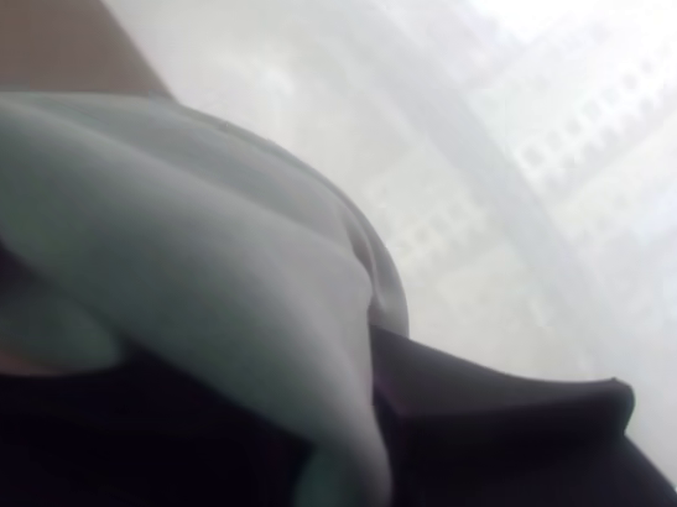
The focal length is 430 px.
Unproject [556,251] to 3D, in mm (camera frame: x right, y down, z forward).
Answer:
(314, 3, 556)

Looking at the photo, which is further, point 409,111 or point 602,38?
point 409,111

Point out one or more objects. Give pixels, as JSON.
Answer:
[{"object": "white cloth", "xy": [209, 240]}]

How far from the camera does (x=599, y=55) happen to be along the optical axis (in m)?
0.43

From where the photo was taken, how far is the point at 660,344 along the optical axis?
0.50 m

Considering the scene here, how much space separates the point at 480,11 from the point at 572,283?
1.322 ft

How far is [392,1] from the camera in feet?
1.71

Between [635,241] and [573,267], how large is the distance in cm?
10.2

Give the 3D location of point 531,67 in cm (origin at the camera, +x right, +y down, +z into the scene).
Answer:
(26.3, -24.1, 48.7)

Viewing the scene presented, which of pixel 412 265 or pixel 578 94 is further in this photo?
pixel 412 265

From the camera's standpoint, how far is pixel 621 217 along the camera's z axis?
19.51 inches

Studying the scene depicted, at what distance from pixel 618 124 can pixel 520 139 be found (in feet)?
0.48

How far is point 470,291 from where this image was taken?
0.61m

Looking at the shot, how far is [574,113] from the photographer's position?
19.09 inches

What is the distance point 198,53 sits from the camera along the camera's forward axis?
629 millimetres

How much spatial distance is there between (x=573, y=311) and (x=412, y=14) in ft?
1.60

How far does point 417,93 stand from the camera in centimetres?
56.0
